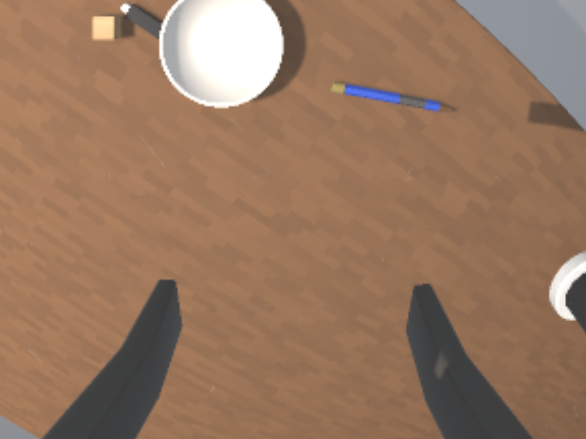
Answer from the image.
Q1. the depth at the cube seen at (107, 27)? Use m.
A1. Its depth is about 0.358 metres.

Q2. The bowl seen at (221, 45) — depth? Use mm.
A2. 382 millimetres or so.

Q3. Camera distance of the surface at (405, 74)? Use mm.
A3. 397 millimetres.

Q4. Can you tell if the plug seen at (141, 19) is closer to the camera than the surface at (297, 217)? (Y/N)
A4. Y

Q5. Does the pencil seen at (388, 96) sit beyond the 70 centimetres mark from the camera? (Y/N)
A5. N

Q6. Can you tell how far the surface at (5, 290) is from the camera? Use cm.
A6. Close to 51.2 centimetres.

